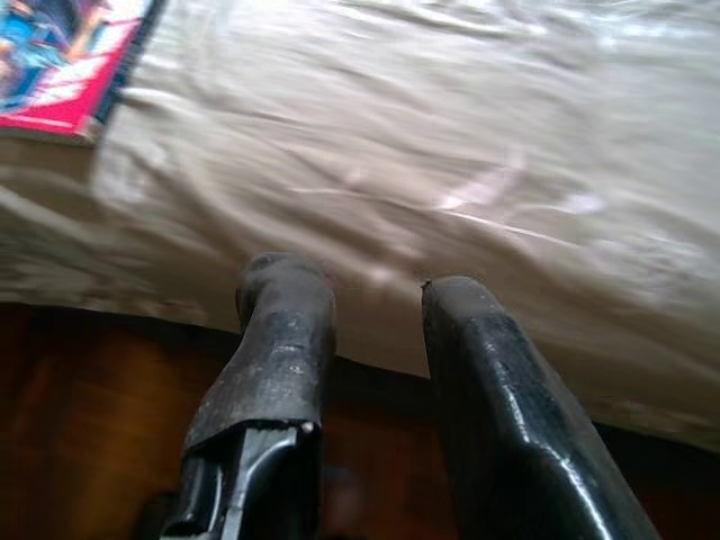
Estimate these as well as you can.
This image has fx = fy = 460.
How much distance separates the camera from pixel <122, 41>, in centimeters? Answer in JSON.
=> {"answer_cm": 30.1}
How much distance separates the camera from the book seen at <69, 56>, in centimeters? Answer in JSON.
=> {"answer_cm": 29.1}
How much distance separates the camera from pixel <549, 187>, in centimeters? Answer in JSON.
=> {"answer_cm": 30.6}
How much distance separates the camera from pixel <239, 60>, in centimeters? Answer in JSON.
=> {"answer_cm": 31.5}
